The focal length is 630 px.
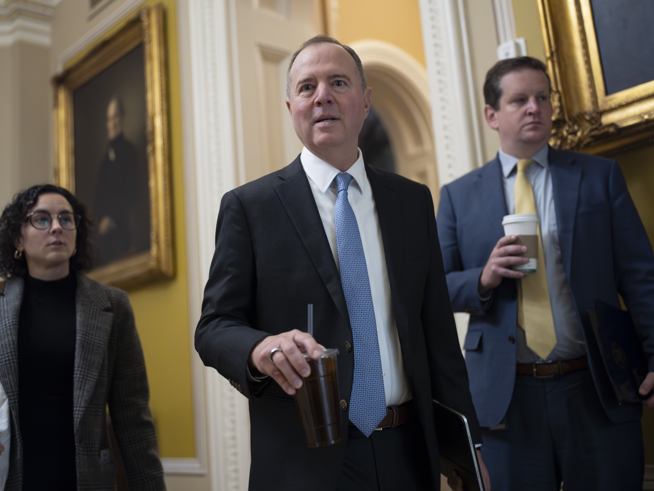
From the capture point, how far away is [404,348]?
1554 mm

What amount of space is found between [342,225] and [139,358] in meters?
1.50

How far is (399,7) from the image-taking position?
676 centimetres

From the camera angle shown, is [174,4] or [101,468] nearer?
[101,468]

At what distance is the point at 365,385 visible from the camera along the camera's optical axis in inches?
59.2

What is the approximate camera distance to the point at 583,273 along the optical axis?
6.94ft

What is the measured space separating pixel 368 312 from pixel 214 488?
3.24 m

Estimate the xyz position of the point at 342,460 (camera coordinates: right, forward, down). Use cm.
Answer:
(4, 143, 49)

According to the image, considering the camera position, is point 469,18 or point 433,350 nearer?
point 433,350

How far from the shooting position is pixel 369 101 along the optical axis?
1.90 metres

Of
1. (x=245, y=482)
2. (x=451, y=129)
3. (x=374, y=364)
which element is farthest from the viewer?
(x=245, y=482)

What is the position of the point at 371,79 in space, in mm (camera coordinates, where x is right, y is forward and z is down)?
(491, 6883, -1828)

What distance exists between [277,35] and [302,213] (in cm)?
360

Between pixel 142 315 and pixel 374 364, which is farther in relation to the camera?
pixel 142 315

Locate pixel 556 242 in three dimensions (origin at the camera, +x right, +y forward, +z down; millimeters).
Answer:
(818, 2222, -10)

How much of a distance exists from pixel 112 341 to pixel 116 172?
313 cm

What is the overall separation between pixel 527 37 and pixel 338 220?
1838 millimetres

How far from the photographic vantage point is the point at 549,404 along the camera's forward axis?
207 centimetres

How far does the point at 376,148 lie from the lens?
732 centimetres

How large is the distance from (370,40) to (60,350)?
202 inches

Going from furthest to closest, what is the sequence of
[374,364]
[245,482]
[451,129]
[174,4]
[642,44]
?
1. [174,4]
2. [245,482]
3. [451,129]
4. [642,44]
5. [374,364]

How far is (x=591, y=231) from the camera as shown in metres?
2.16

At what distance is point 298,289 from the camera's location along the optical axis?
1548 millimetres
